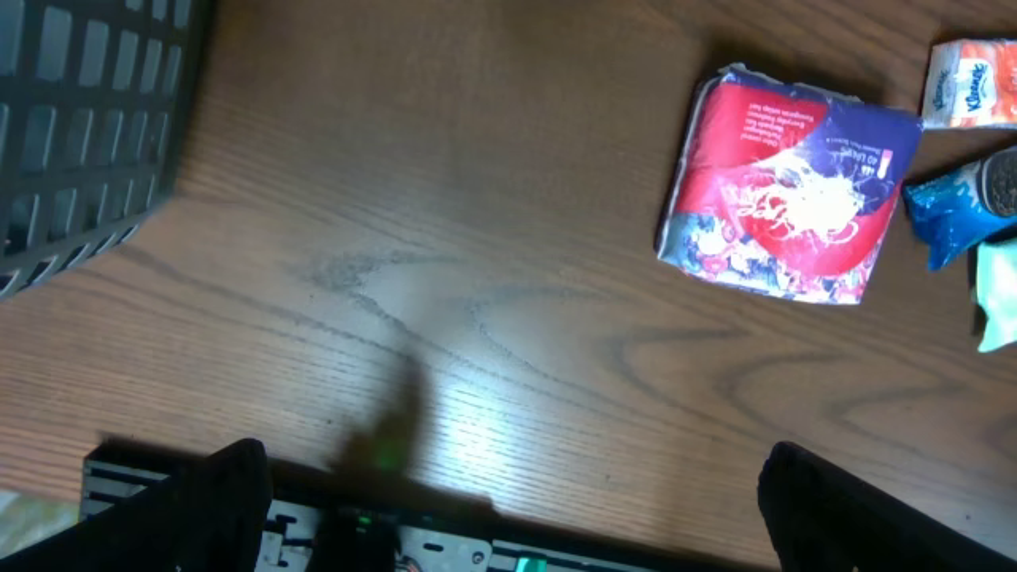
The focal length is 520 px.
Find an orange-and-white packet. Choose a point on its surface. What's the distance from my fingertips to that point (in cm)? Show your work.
Where the fingertips would meet: pixel (506, 469), depth ~ 9.5 cm
Orange-and-white packet: pixel (970, 102), depth ~ 32.2 cm
Ahead = object depth - fingertip depth = 32.2 - 9.5 = 22.7 cm
Right of the fingertips ~ 28.9 cm
Down from the fingertips ~ -15.0 cm
Distance = sqrt(ahead**2 + right**2 + down**2) = sqrt(22.7**2 + 28.9**2 + (-15.0)**2) = 39.7 cm
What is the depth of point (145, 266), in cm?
35.5
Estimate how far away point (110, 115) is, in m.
0.234
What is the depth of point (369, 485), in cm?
40.7
